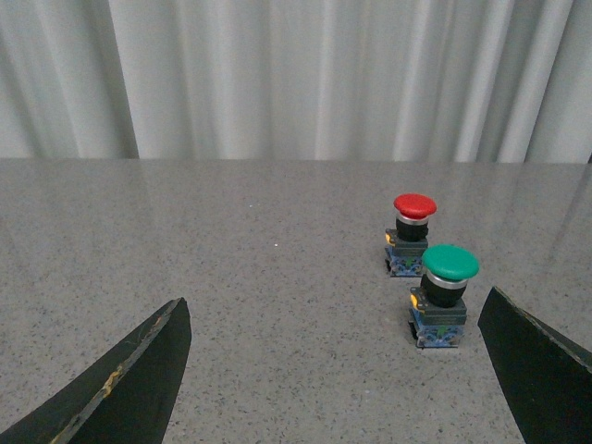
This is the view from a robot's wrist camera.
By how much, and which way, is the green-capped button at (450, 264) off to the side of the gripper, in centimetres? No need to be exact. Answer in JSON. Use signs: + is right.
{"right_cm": 10}
